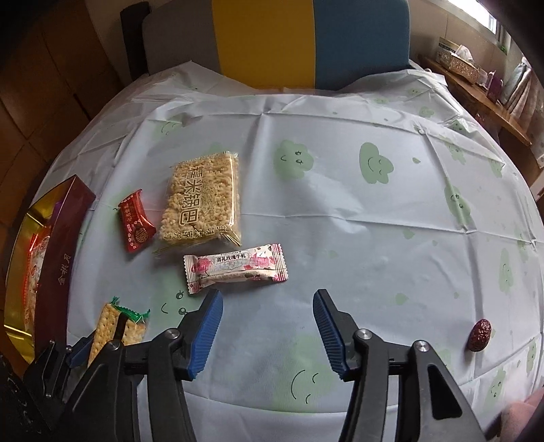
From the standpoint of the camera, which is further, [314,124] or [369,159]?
[314,124]

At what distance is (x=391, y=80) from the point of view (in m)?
0.469

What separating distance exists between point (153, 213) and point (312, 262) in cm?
17.2

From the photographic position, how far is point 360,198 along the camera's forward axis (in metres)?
0.190

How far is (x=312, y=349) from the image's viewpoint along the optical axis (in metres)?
0.136

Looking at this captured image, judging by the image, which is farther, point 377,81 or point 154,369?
point 377,81

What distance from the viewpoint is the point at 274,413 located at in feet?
0.376

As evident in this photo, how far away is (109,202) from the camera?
0.212m

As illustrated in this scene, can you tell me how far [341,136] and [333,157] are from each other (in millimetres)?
44

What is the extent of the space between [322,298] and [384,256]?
0.095m

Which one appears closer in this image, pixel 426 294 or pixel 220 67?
pixel 426 294

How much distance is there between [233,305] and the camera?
157 mm

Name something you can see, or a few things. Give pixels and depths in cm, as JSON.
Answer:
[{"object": "nougat", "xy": [235, 268], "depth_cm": 15.8}]

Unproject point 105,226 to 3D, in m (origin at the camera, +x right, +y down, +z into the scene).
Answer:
(-0.199, -0.013, 0.201)

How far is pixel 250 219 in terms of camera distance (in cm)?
19.1

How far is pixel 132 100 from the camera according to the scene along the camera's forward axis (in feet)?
1.219

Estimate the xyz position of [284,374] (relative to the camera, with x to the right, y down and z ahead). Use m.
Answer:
(0.013, 0.100, 0.130)

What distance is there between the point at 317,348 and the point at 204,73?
2.769 ft
